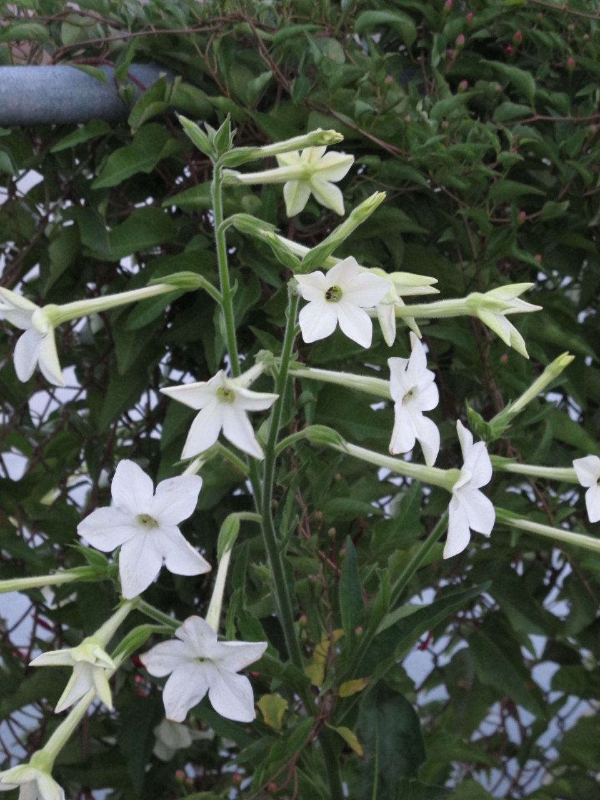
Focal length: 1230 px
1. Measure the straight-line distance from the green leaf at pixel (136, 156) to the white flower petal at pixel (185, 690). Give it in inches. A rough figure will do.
12
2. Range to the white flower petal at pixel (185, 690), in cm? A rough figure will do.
42
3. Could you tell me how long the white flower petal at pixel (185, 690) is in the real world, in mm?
22
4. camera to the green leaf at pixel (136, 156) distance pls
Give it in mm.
613
